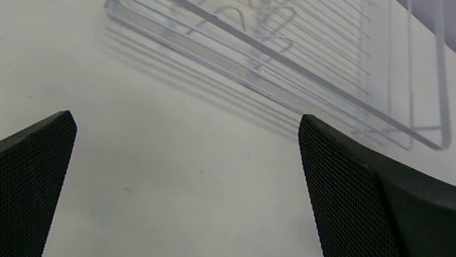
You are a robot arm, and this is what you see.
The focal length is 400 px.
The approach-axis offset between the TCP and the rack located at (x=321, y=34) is 12 in.
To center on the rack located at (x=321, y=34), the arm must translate right.
